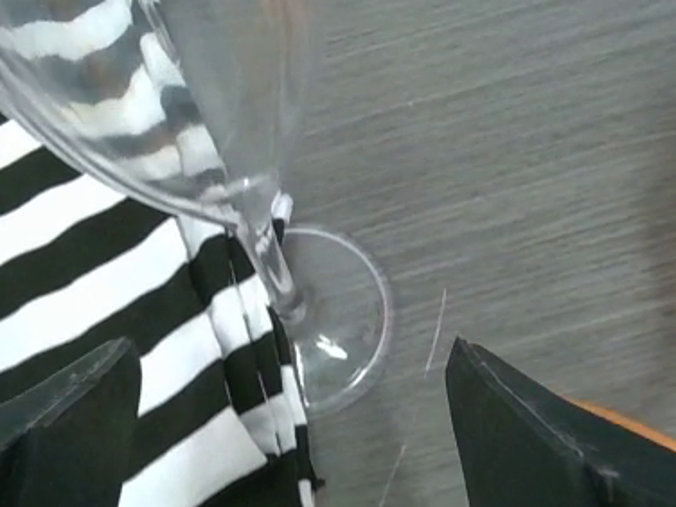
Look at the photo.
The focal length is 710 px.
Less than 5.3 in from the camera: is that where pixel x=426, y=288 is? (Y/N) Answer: N
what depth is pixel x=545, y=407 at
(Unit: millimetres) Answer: Estimated at 105 mm.
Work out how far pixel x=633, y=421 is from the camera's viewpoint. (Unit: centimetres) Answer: Roughly 20.9 cm from the viewpoint.
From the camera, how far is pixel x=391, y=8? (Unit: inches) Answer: About 11.3 in from the camera.
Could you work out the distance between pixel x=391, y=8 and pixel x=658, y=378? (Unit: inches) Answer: 6.7 in
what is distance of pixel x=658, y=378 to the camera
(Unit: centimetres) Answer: Close to 22.0 cm.
